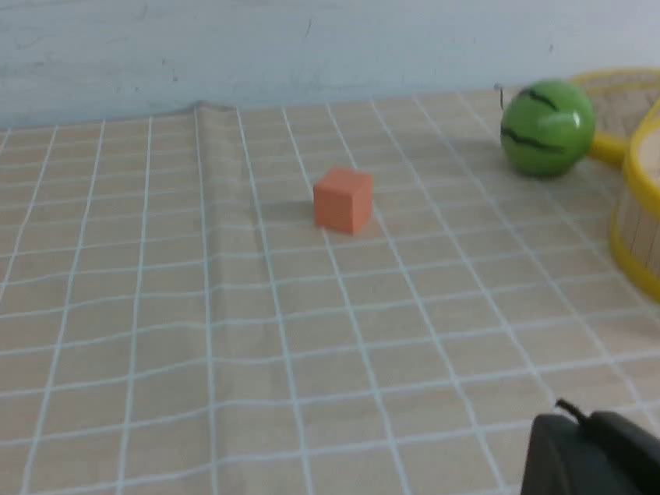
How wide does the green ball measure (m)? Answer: 0.074
